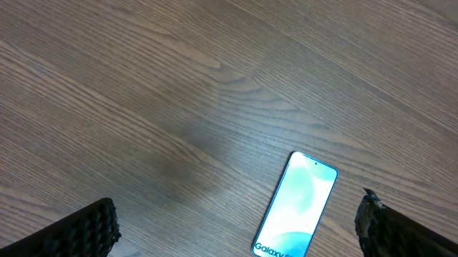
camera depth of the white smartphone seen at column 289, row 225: 33.2 centimeters
